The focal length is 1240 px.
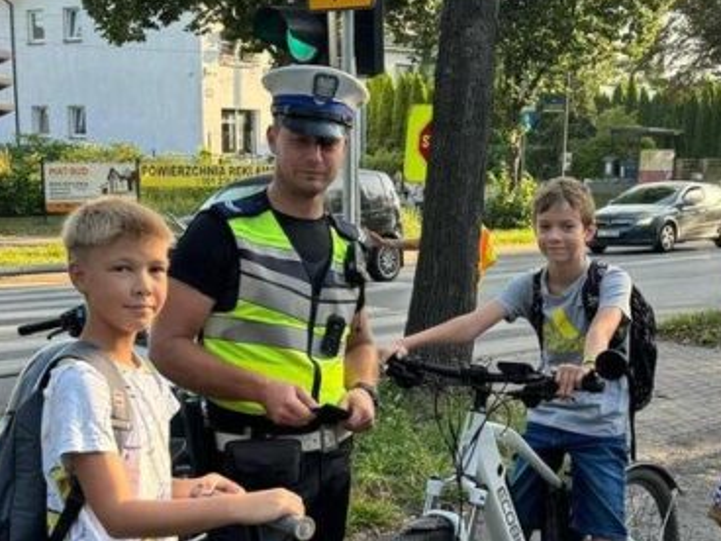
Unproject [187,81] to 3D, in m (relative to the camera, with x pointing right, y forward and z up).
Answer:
(-5.98, 43.59, 6.50)

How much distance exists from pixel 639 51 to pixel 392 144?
9158 millimetres

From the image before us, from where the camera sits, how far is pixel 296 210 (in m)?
3.33

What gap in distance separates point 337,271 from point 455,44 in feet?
17.0

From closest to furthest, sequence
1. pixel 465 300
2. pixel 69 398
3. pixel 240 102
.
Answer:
1. pixel 69 398
2. pixel 465 300
3. pixel 240 102

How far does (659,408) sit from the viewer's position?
31.3ft

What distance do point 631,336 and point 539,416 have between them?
0.42 m

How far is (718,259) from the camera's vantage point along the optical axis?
2552 cm

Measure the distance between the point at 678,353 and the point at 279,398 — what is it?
388 inches

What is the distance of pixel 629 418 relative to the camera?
4.28 m

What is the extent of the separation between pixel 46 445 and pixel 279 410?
77 cm

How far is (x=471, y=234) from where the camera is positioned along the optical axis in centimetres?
843

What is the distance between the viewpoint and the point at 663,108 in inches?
2475

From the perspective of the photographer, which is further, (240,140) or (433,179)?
(240,140)

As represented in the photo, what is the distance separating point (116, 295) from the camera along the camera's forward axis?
2614mm

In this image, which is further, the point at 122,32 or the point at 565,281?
the point at 122,32

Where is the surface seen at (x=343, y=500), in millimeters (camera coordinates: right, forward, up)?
(-47, 3518, -657)

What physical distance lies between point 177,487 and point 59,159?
30.4 metres

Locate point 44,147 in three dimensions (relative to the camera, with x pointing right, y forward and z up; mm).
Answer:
(-8280, 33023, 3179)

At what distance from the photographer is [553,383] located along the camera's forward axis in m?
3.81

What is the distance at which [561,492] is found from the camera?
4200mm

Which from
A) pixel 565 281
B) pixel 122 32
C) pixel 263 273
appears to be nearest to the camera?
pixel 263 273

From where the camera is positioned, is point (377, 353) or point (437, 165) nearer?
point (377, 353)
